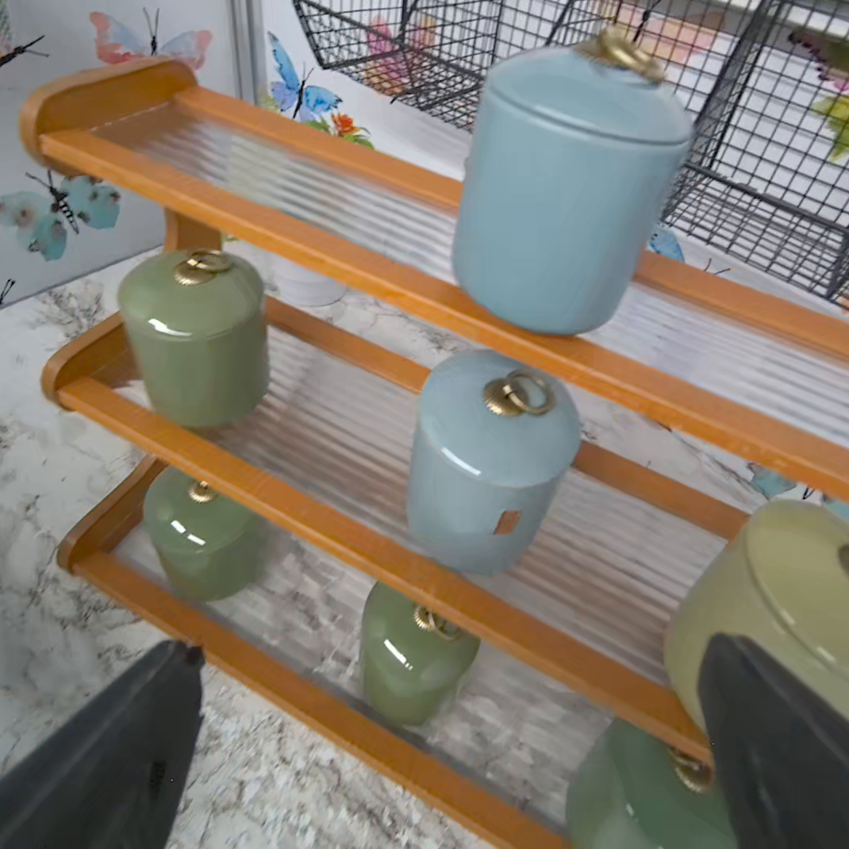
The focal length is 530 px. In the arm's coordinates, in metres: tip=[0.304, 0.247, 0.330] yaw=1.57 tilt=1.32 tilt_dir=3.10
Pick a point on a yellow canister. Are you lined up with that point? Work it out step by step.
Yellow canister: pixel (802, 614)
Where the gripper would land, going straight down: (421, 731)
Error right in the picture ≈ 0.148 m
Error up in the picture ≈ 0.057 m
Picture right, in the arm's axes = (cos(yaw), sin(yaw)) = (cos(1.57), sin(1.57)) = (0.001, 1.000)
Picture up, in the arm's axes = (-sin(yaw), cos(yaw)) = (-1.000, 0.001)
Move = error right × picture right + error up × picture up = 0.148 × (0.001, 1.000) + 0.057 × (-1.000, 0.001) = (-0.057, 0.148) m
Target = tip + move = (0.304, 0.247) + (-0.057, 0.148) = (0.247, 0.395) m
Length of the move = √((-0.057)² + 0.148²) = 0.159 m
Lined up (within 0.02 m)? 0.159 ≥ 0.02, so no
